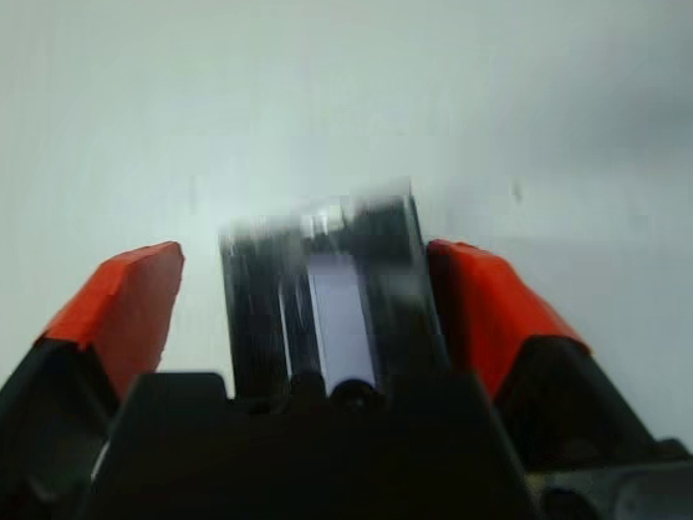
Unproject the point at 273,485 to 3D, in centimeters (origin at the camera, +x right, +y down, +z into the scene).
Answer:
(-0.9, 2.8, 4.3)

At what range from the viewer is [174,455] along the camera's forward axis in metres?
0.04

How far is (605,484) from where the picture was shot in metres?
0.05

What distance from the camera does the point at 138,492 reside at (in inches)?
1.60

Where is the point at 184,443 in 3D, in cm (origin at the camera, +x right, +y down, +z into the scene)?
(-2.2, 2.5, 4.7)

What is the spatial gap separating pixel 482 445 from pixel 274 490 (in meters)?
0.03

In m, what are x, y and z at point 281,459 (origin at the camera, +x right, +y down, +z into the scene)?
(-0.008, 0.026, 0.046)

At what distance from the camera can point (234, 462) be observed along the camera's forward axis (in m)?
0.04

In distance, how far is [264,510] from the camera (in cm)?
4.1

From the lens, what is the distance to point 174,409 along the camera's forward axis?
0.05 meters

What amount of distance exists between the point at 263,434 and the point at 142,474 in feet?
0.05

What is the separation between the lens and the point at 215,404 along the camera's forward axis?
5.2 cm

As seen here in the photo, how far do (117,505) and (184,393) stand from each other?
17 millimetres

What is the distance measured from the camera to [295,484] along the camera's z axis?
0.143ft

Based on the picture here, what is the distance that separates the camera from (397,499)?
0.04 m
